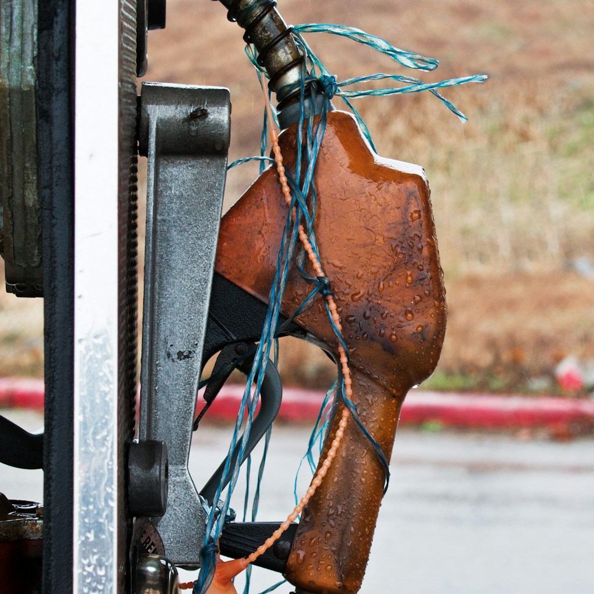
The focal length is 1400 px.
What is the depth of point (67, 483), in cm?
65.3
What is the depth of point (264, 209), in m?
0.776
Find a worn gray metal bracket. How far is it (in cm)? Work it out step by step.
Position in the image: (178, 282)
Endpoints: (171, 561), (185, 87)
Size in the image = √((185 − 171)² + (561 − 87)²) = 474 px
Physical size ≈ 25.7 cm
Depth = focal length × physical size ÷ size in the image = 1400 × 25.7 ÷ 474 = 75.9 cm
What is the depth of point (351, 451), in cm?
77.8
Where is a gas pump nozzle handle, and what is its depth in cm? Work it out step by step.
Position in the image: (369, 311)
Endpoints: (347, 115), (354, 589)
Size in the image = √((354 − 347)² + (589 − 115)²) = 474 px
Physical size ≈ 26.2 cm
Depth = focal length × physical size ÷ size in the image = 1400 × 26.2 ÷ 474 = 77.4 cm
